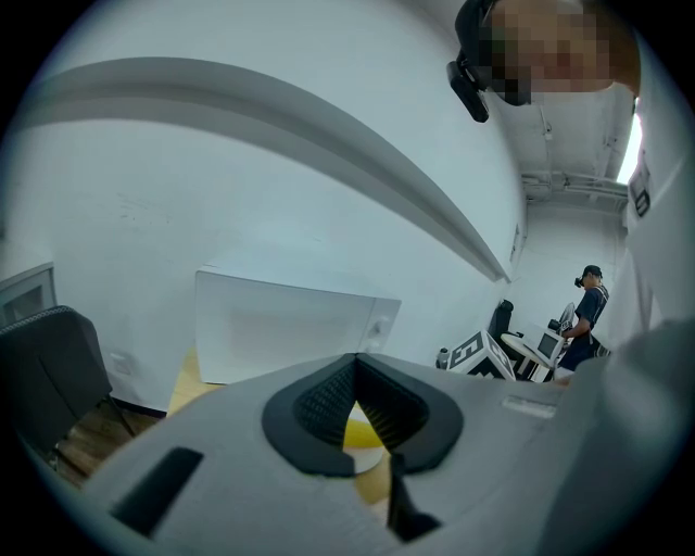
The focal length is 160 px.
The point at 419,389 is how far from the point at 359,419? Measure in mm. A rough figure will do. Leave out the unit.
331

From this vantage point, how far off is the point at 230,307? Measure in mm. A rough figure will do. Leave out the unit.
236

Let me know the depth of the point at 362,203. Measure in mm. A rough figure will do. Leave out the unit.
680

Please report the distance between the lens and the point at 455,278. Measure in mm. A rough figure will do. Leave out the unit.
1264

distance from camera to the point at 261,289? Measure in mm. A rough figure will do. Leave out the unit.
254

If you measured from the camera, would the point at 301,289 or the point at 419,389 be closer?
point at 419,389

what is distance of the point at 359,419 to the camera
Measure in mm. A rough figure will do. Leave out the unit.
274

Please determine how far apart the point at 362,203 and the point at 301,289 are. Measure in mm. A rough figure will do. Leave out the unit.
540

